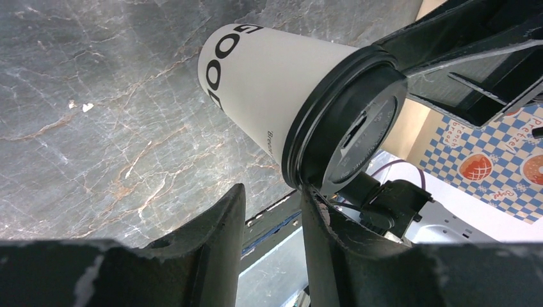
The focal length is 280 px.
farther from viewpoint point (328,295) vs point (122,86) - Point (122,86).
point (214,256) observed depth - 0.072 metres.
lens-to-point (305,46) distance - 0.145 metres.
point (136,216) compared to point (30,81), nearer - Point (30,81).
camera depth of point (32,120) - 0.145 metres.
